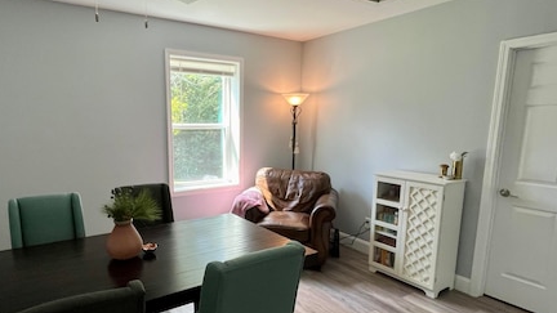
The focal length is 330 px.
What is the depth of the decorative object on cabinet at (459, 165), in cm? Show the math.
Edges: (456, 152), (456, 179)
True size ≈ 23.7 cm
Size in the image = 179 − 152 = 27 px
Depth = focal length × true size / size in the image = 330 × 23.7 / 27 = 289.7 cm
